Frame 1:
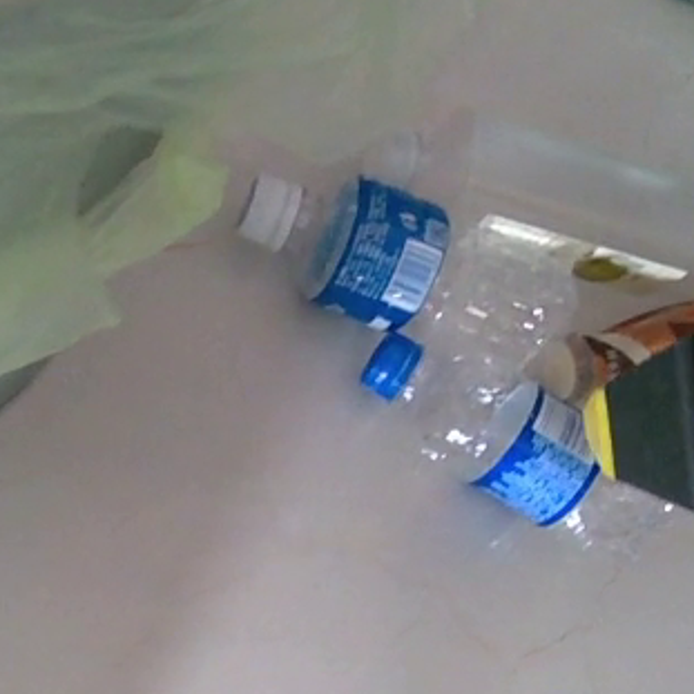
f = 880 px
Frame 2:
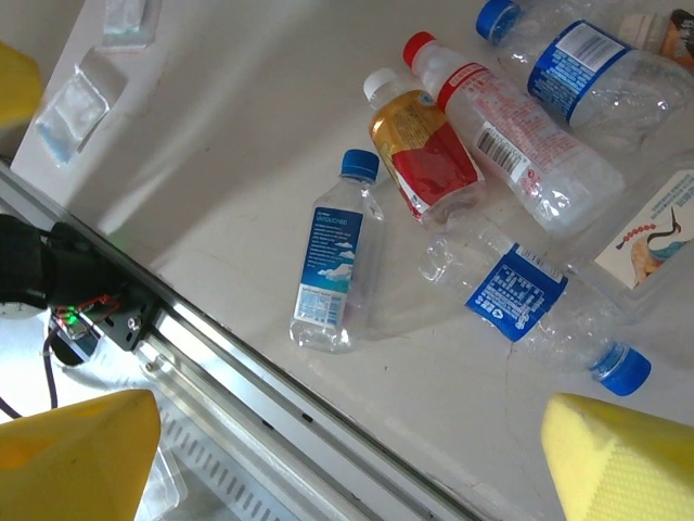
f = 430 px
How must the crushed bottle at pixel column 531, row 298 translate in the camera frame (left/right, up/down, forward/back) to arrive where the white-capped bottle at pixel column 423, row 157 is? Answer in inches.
left by 2.4, up by 3.8 and forward by 1.5
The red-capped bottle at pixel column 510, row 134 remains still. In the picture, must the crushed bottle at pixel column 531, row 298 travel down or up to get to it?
up
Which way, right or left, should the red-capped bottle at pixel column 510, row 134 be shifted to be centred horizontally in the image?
left
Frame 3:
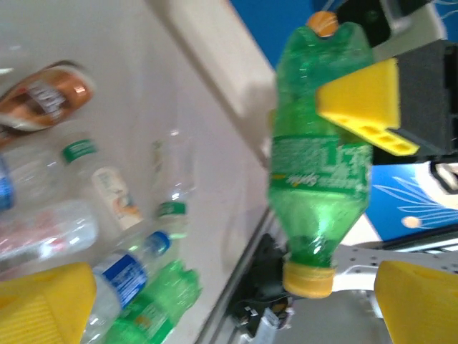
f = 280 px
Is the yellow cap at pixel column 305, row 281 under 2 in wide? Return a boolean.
true
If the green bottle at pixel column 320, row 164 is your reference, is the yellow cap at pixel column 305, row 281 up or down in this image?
down
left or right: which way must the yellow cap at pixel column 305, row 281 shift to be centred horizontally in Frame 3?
left
